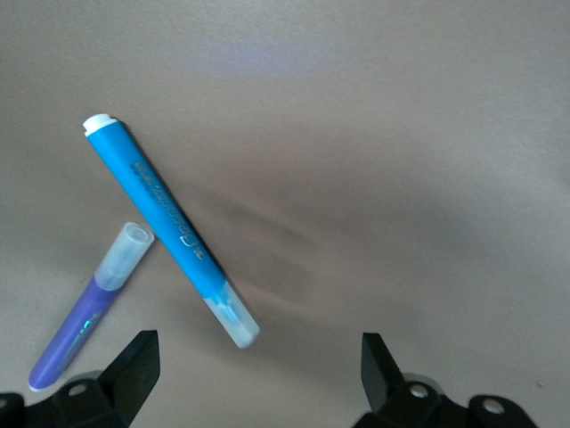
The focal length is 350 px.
Next: overall length of the blue marker at (108, 135). (Unit: centimetres)
Answer: 13.1 centimeters, roughly.
Teleop here, how wide is the blue marker at (108, 135) so I can set the jaws (centimetres)?
Answer: 1.5 centimeters, roughly.
Tell me the distance from the viewpoint to the blue marker at (108, 135). (Unit: centimetres)
Answer: That's 14.4 centimeters.
